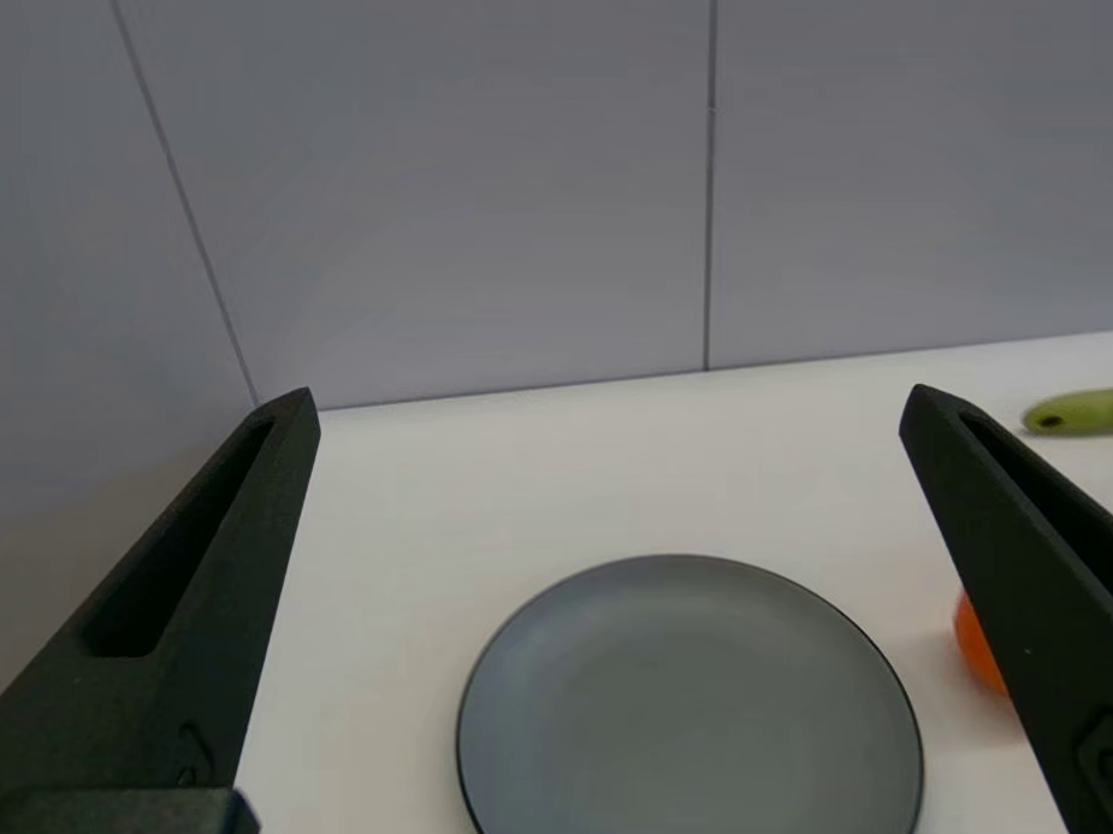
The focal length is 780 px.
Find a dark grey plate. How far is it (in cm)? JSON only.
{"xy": [687, 717], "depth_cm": 40.2}
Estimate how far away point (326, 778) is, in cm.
39.8
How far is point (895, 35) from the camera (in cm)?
53.9
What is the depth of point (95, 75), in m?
0.53
